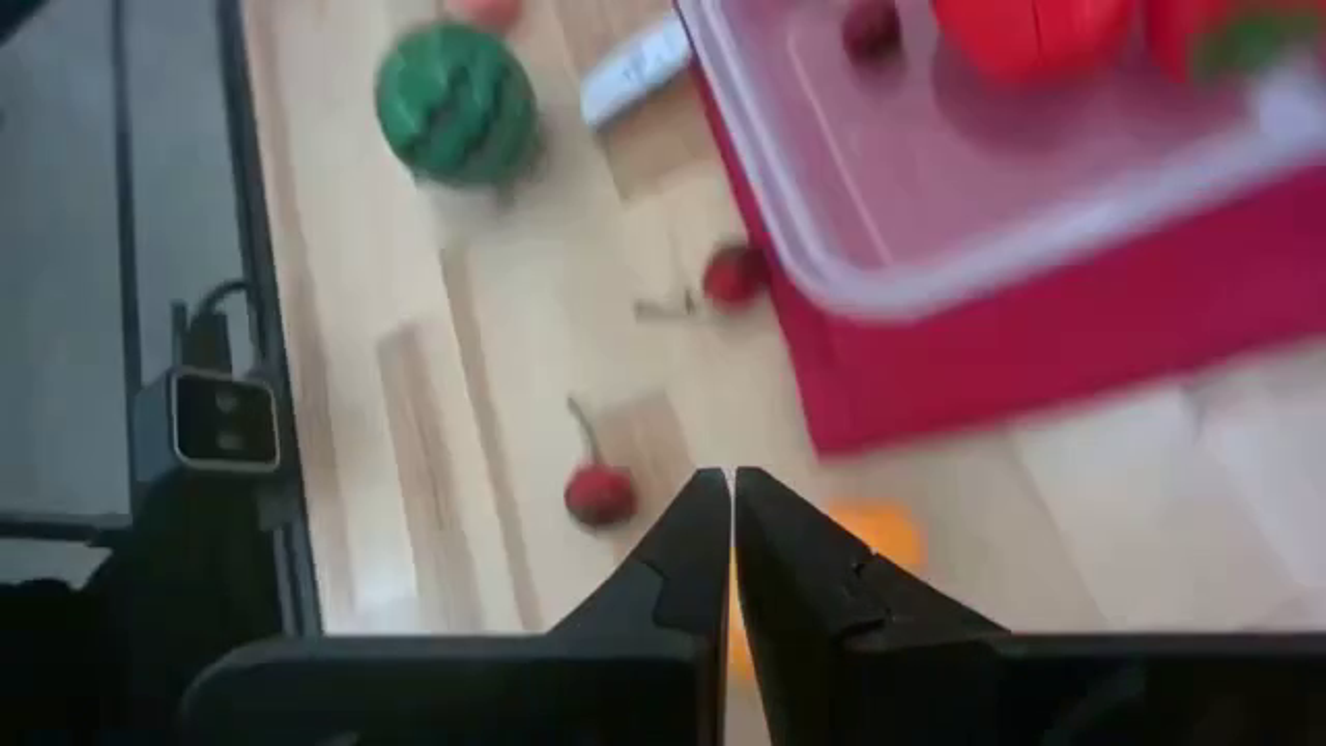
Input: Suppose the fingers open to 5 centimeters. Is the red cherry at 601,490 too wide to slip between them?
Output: No.
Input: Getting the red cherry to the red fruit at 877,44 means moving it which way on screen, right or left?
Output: Right.
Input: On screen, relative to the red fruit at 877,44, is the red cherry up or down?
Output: Down.
